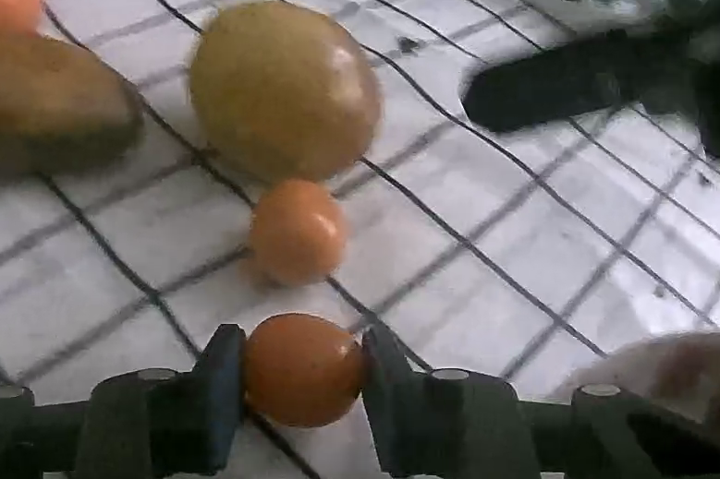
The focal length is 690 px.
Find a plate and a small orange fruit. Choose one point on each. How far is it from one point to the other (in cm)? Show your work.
Plate: at (636, 365), depth ≈ 15.5 cm
Small orange fruit: at (300, 368), depth ≈ 13.8 cm
Difference across the image ≈ 8.4 cm
Depth difference = 15.5 − 13.8 = 1.7 cm
Straight-line distance = √(difference across the image² + depth difference²) = √(8.4² + 1.7²) = 8.6 cm
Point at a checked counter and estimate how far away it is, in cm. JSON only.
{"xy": [497, 218], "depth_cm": 22.7}
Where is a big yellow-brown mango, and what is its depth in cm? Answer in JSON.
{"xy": [281, 102], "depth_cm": 19.5}
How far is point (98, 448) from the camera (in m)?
0.077
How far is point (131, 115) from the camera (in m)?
0.206
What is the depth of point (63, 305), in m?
0.174
